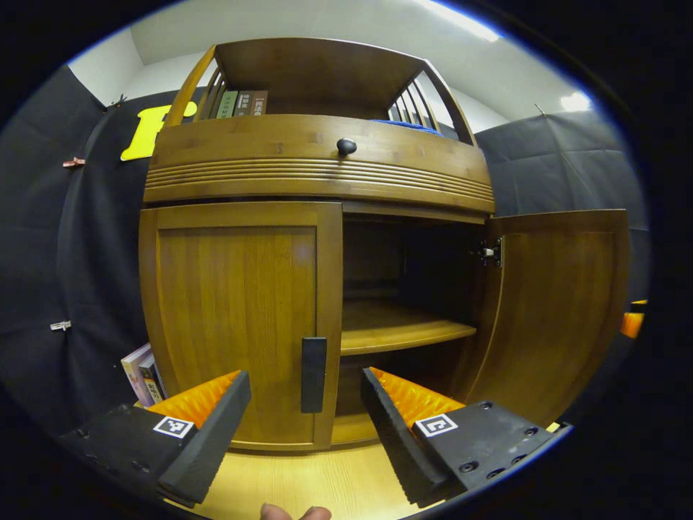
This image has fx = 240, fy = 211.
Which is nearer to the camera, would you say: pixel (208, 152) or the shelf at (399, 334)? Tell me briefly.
Pixel (208, 152) is in front.
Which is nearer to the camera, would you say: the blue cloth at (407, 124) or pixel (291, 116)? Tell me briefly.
Pixel (291, 116) is in front.
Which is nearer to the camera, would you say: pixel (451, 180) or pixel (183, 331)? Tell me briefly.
Pixel (183, 331) is in front.
